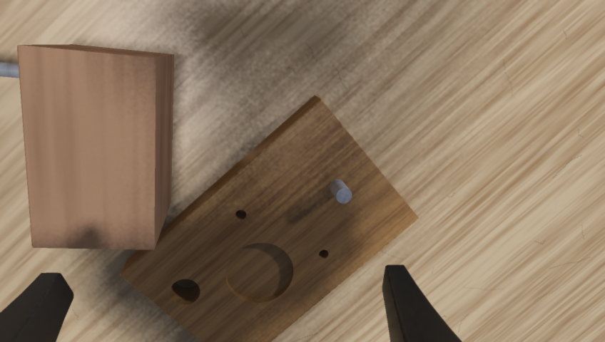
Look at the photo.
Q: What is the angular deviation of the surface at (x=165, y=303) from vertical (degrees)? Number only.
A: 90
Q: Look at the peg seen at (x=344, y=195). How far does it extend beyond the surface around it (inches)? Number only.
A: 0.5
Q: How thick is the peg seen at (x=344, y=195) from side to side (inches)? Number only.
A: 0.3
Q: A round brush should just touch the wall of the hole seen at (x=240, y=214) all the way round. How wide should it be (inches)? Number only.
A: 0.2
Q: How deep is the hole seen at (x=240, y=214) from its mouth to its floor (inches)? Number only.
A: 0.3
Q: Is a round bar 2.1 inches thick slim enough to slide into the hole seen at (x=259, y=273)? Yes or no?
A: no
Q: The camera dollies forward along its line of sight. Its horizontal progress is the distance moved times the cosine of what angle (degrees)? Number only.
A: 71
